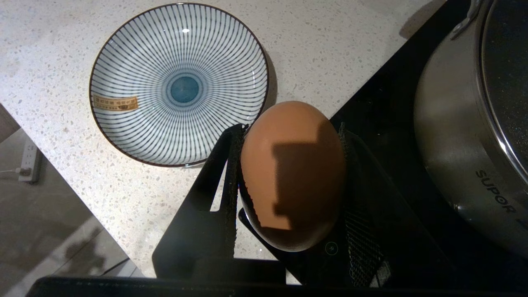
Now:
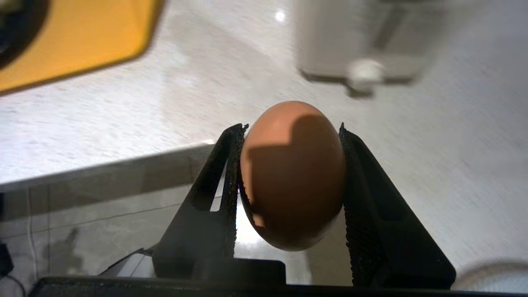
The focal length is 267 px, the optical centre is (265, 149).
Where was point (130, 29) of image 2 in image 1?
out of view
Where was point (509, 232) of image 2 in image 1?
[337, 102]
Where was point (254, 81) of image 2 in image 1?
[95, 23]
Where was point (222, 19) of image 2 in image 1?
out of view
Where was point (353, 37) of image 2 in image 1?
out of view
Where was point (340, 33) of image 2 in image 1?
out of view
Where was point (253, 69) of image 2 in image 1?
[93, 12]
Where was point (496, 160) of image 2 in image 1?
[320, 45]
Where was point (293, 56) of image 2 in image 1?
out of view
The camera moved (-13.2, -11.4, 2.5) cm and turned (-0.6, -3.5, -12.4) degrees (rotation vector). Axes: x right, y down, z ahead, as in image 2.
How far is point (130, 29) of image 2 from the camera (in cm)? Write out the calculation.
Match in image 1: out of view, so can't triangulate
Depth by eye ~ 30.8 cm
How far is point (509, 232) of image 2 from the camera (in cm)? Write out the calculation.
Match in image 1: (337, 102)
Lens distortion: small
Corrected for the turn = (337, 102) rotated by (0.6, 3.5, 12.4) degrees = (364, 117)
Parallax in x = 364 - 509 = -145 px
Pixels from centre = 364 - 265 = 99 px
Depth = (focal length * move right - pixels from centre * move ahead) / parallax = (267 * (-13.2) - 99 * 2.5) / (-145) = (-3524.4 - 247.5) / (-145) = -3771.9 / (-145) = 26.0 cm
